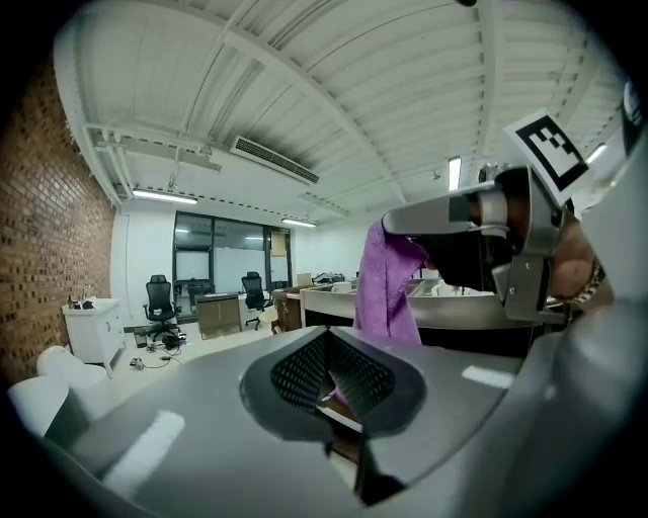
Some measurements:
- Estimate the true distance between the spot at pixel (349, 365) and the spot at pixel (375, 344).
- 22 mm
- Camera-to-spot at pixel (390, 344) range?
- 74 mm
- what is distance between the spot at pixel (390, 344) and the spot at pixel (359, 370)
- 23 mm
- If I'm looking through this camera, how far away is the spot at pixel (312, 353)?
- 84 mm
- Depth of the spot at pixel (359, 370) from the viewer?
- 71 mm
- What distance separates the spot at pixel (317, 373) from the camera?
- 86 mm
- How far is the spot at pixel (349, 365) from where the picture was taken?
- 78 mm
